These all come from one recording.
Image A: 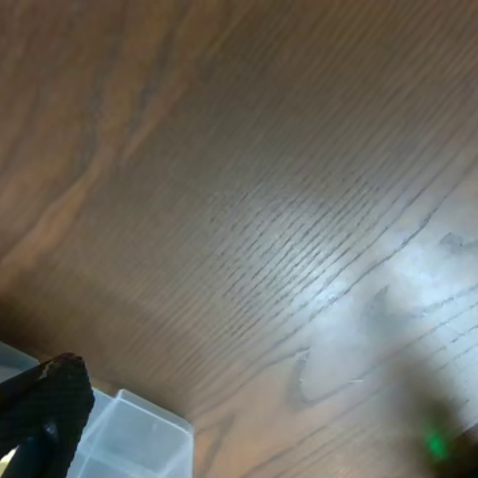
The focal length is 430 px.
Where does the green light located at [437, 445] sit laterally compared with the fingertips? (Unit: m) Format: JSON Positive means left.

{"left_m": -0.124}

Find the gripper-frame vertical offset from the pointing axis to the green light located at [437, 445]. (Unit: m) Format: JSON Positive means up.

{"up_m": -0.240}

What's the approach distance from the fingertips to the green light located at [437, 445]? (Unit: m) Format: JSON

{"value_m": 0.187}

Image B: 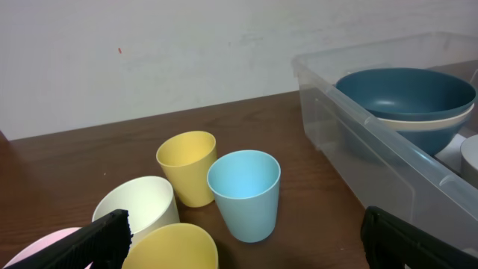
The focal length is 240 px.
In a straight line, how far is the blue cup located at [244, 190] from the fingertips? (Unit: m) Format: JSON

{"value_m": 0.209}

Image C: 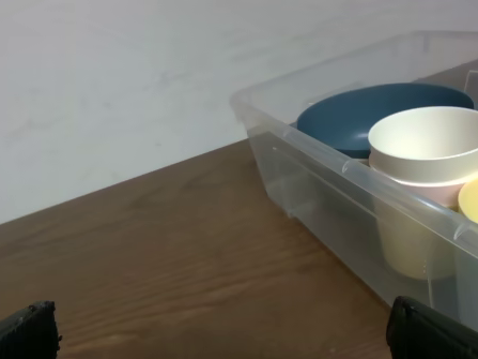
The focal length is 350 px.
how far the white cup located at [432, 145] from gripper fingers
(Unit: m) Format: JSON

{"value_m": 0.236}

